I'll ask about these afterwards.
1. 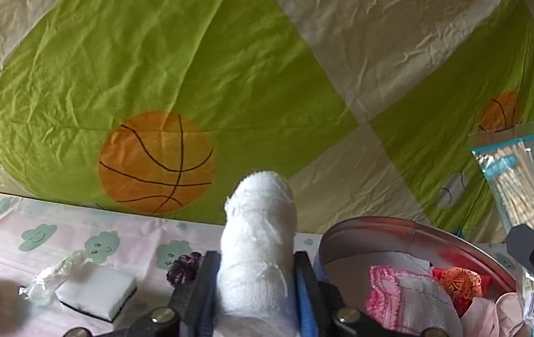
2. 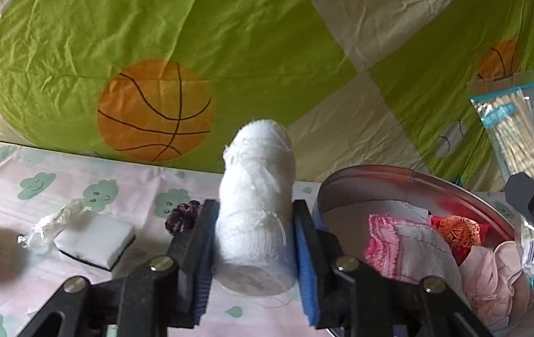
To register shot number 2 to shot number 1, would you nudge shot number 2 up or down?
down
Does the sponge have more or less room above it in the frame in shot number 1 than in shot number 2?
more
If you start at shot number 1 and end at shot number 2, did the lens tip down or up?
down
